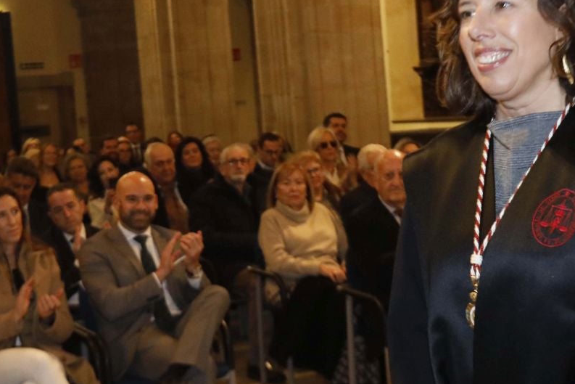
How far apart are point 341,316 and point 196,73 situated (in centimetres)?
909

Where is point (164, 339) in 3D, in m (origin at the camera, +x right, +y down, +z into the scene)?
(-0.53, 0.63, 4.81)

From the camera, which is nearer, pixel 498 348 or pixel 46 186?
pixel 498 348

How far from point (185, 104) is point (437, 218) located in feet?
41.8

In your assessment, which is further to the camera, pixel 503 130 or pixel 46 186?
pixel 46 186

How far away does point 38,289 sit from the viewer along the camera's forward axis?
4741mm

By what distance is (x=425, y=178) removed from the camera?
202cm

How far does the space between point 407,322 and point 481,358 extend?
0.19 meters

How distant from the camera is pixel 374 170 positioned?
585 cm

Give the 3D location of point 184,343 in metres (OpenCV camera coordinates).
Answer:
(-0.43, 0.63, 4.71)

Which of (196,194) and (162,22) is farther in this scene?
(162,22)

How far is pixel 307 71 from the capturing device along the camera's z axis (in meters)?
11.2

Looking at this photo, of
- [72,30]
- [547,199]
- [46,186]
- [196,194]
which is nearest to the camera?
[547,199]

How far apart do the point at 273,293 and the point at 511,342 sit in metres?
4.52

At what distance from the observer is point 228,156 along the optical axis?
736 cm

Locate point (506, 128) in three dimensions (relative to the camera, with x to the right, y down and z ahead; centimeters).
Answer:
(37, -11, 196)

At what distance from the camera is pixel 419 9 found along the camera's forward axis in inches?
638

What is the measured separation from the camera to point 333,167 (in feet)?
26.6

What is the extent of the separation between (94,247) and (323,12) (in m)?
6.69

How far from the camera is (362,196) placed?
19.4 feet

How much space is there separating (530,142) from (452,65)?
0.23 m

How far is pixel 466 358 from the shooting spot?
1905 mm

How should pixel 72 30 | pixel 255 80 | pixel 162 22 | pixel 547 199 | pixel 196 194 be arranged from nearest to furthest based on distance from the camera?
pixel 547 199
pixel 196 194
pixel 162 22
pixel 72 30
pixel 255 80
